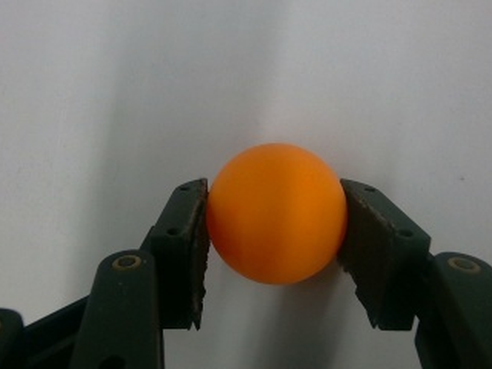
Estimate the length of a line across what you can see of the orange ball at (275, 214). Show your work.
Actual span ≈ 3.3 cm
Endpoints: (227, 263), (325, 165)
Span in pixels = √((325 − 227)² + (263 − 165)²) = 139 px
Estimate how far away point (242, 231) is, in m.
0.07
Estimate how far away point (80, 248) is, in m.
0.14
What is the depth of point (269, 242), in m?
0.07
